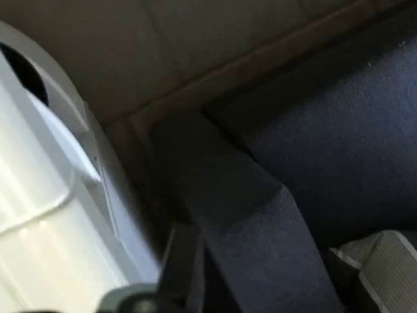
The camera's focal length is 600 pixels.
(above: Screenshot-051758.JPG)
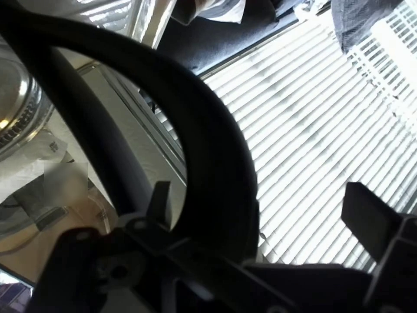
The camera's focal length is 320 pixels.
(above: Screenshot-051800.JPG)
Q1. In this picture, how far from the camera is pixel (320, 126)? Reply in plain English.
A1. Roughly 163.0cm from the viewpoint.

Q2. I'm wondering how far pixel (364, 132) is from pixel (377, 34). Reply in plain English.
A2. That's roughly 72.6cm.

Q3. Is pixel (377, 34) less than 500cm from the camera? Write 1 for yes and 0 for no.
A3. 1

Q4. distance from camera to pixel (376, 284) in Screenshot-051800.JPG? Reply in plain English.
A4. It's roughly 7.9cm from the lens.

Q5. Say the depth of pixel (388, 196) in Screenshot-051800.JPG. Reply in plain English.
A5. 167.4cm, roughly.

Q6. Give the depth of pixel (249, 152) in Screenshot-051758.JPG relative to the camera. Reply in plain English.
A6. Around 86.7cm.

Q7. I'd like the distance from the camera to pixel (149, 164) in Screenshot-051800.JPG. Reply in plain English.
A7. 33.8cm, roughly.

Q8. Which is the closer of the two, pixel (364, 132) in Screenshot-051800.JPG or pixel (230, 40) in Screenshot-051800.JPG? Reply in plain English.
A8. I'd say pixel (230, 40) in Screenshot-051800.JPG.

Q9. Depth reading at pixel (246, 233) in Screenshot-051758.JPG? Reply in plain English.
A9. Its depth is about 69.4cm.

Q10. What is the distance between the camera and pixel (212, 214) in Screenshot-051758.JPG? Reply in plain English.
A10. That's 71.9cm.

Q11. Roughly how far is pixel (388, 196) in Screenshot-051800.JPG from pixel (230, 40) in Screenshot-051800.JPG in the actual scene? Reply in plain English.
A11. Around 119.5cm.

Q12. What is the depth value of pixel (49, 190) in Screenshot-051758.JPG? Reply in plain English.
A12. About 32.3cm from the camera.

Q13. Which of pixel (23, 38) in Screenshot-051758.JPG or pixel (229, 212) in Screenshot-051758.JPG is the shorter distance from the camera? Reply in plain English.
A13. Pixel (229, 212) in Screenshot-051758.JPG is closest.

